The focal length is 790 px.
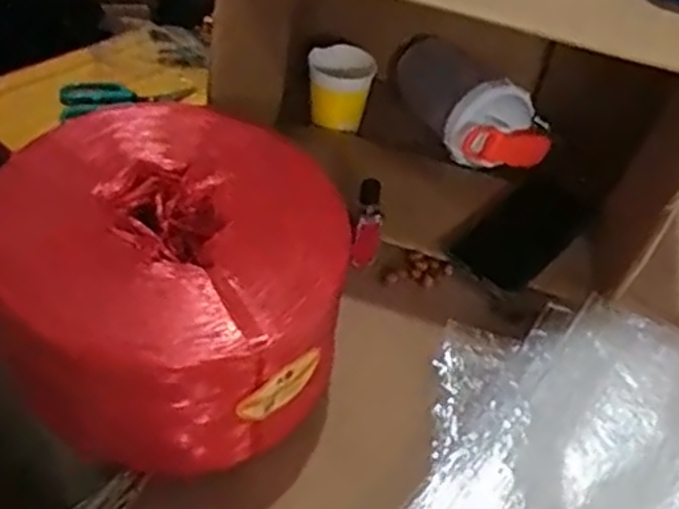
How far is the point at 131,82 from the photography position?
973 millimetres

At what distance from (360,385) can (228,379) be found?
7.95 inches

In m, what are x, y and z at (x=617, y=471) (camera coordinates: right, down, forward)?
(0.197, 0.154, 0.564)

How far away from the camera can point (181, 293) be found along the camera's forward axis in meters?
0.505

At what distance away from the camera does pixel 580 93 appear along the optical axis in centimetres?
84.3

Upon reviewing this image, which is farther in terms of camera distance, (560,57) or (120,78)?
(120,78)

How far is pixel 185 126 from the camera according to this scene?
2.135 feet

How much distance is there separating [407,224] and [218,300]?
0.356 m

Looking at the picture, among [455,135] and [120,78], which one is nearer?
[455,135]

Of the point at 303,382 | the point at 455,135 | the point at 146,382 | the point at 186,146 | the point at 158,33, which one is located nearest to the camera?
the point at 146,382

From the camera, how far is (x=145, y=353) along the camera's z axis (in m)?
0.480

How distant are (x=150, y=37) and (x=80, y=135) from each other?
0.383 m

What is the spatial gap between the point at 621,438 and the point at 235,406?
28.4 cm

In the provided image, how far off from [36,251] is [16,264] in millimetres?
19

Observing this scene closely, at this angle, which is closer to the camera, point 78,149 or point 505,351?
point 78,149

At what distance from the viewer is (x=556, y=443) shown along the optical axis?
571mm

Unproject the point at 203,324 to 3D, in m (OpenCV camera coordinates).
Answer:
(-0.085, 0.044, 0.490)

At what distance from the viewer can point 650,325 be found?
0.670m

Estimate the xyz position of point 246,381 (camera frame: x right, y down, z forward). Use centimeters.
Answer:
(-6.0, 8.1, 50.0)

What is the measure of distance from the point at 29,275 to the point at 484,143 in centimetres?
44.4

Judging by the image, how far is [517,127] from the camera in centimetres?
79.3

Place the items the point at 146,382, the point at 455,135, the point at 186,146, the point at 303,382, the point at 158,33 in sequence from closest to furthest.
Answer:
1. the point at 146,382
2. the point at 303,382
3. the point at 186,146
4. the point at 455,135
5. the point at 158,33

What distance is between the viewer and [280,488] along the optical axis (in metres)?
0.556
